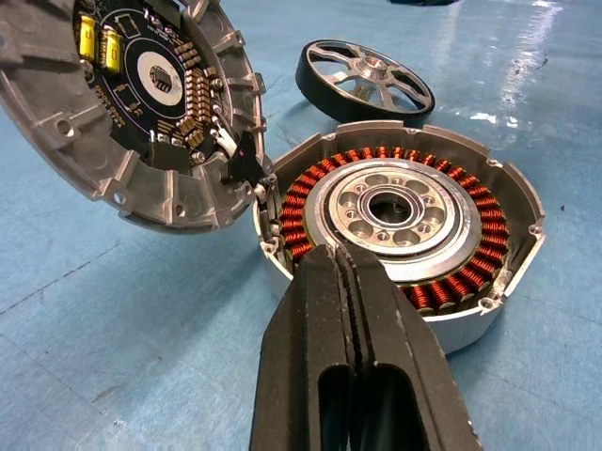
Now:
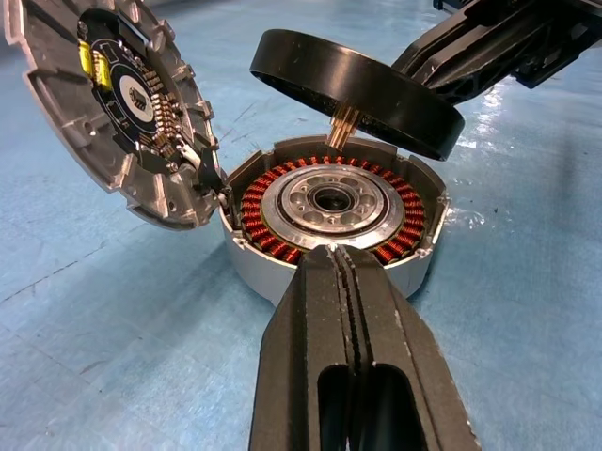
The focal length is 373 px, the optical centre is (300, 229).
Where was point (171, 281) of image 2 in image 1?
[193, 289]
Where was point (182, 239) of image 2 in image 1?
[204, 240]
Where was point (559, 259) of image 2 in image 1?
out of view
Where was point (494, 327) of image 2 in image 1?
[573, 356]
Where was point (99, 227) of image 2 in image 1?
[112, 222]
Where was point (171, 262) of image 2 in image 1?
[193, 266]
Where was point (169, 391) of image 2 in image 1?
[194, 426]
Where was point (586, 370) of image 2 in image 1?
out of view
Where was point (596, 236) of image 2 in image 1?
out of view
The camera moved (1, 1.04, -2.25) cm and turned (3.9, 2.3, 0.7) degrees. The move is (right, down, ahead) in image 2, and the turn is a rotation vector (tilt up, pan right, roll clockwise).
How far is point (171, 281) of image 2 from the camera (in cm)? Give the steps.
Same point in image 1: (193, 289)
Lens distortion: small
Corrected for the turn = (193, 289) rotated by (-3.9, -2.3, -0.7) degrees = (176, 318)
Disparity in y = 318 - 281 = 37 px
Pixels from centre = 318 - 229 = 89 px
Depth = (focal length × move down - pixels from centre × move ahead) / disparity = (373 × 1.04 - 89 × (-2.25)) / 37 = (387.92 - (-200.25)) / 37 = 588.17 / 37 = 15.9 cm
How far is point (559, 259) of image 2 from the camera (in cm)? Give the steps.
Same point in image 1: out of view, so can't triangulate
Depth ≈ 17.0 cm
